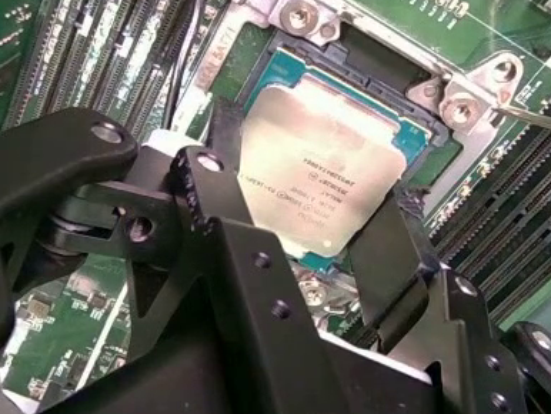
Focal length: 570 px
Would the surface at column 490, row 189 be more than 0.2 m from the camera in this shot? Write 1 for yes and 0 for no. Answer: 0
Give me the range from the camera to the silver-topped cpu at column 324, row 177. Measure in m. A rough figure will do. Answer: 0.15 m
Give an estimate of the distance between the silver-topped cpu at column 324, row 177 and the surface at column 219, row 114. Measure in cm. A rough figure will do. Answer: 3 cm
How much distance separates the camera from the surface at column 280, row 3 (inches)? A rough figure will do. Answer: 5 in
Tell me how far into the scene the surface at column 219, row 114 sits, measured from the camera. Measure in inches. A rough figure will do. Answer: 5 in
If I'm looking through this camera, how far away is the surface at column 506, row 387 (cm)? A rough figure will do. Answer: 9 cm
